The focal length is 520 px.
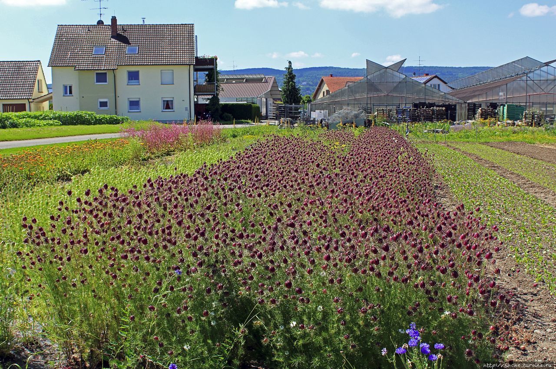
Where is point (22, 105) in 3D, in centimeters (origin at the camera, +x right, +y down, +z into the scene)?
(-2383, -735, 4850)

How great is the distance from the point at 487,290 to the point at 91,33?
43628mm

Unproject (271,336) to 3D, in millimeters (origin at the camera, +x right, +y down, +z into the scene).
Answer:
(-39, 950, 3254)

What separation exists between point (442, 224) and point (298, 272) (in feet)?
4.72

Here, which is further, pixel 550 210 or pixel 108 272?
pixel 550 210

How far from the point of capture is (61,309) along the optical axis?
145 inches

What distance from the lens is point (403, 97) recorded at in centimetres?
3647

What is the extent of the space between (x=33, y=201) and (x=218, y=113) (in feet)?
118

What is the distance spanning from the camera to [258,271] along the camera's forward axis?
3508 mm

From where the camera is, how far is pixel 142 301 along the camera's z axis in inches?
139

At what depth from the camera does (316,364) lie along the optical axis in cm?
306

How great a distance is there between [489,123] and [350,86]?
415 inches

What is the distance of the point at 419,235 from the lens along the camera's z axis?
442 centimetres

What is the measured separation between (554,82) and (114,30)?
109ft

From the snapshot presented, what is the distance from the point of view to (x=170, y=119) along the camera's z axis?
40156mm

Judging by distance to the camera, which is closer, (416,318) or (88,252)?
(416,318)

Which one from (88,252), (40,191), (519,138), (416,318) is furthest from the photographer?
(519,138)

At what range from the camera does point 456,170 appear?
451 inches

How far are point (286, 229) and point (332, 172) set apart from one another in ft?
9.59

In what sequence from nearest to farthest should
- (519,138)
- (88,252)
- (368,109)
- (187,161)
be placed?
(88,252)
(187,161)
(519,138)
(368,109)

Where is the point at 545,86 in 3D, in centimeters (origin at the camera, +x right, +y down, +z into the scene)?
(1841, -674, 3581)

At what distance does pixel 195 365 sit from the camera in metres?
3.11

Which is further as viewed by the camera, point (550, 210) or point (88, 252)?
point (550, 210)
